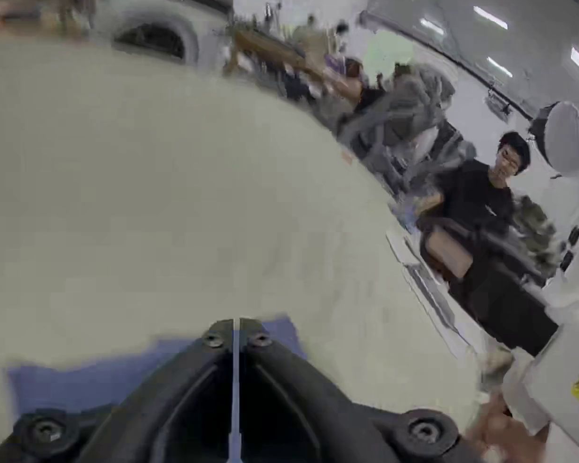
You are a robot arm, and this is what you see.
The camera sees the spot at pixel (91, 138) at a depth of 28.4 cm.
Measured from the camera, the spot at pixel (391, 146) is 150.2 cm away.
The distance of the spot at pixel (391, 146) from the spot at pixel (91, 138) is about 155.5 cm.
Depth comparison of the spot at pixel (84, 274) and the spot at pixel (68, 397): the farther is the spot at pixel (84, 274).
